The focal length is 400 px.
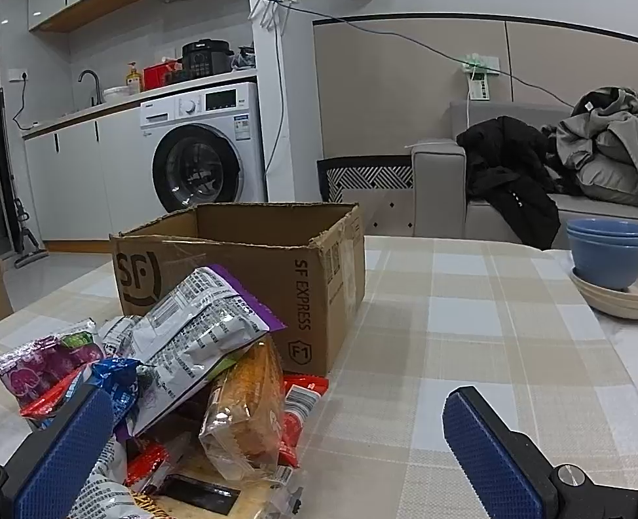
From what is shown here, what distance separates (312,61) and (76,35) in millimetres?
2096

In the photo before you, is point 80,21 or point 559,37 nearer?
point 559,37

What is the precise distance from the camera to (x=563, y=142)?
144.6 cm

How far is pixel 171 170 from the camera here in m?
1.981

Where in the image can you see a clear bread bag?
(249, 413)

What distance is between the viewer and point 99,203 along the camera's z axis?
2.309m

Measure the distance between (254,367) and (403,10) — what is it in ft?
7.472

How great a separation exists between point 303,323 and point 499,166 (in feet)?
4.212

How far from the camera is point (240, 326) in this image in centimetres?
22.2

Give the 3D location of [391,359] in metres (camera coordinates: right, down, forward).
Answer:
(0.064, 0.086, 0.342)

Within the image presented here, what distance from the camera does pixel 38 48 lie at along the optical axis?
2.320 metres

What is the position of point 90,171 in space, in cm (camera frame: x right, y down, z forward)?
(-145.6, -59.3, 225.4)

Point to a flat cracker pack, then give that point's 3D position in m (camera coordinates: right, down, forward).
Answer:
[214, 512], at (-0.052, 0.133, 0.176)

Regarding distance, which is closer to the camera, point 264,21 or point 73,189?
point 264,21

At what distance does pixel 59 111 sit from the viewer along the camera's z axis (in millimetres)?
2620

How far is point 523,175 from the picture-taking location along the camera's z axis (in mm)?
1305

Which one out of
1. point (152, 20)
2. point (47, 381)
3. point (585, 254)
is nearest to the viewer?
point (47, 381)

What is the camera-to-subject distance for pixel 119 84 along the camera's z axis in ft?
8.137

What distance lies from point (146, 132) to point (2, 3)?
1.994 meters
